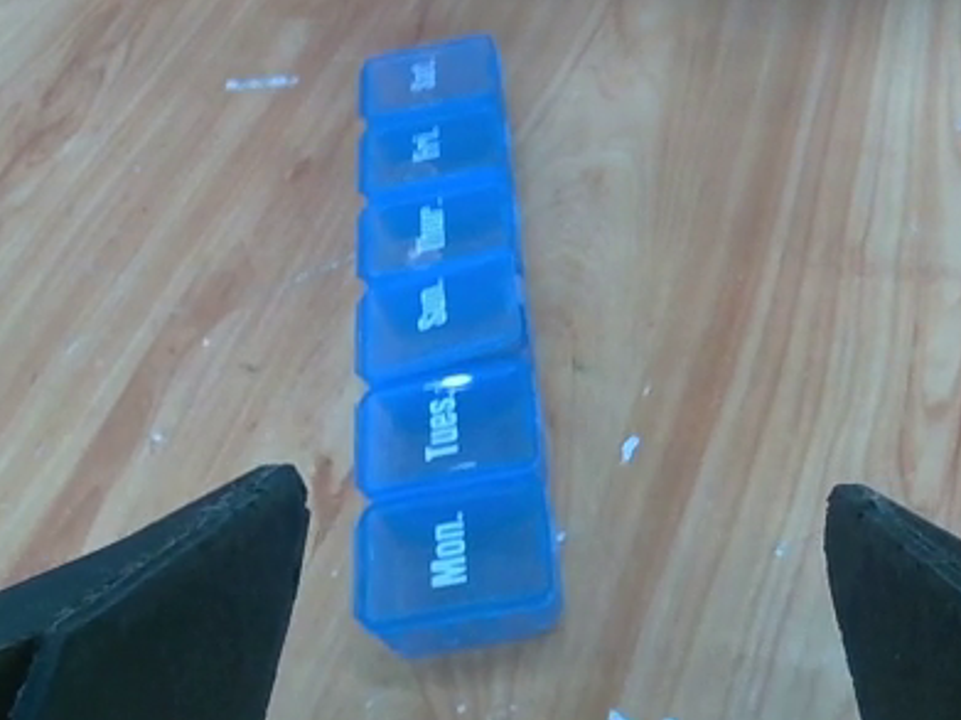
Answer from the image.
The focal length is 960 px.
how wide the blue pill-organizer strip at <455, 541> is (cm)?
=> 3.8 cm
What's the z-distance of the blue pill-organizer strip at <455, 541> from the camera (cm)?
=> 18.6 cm
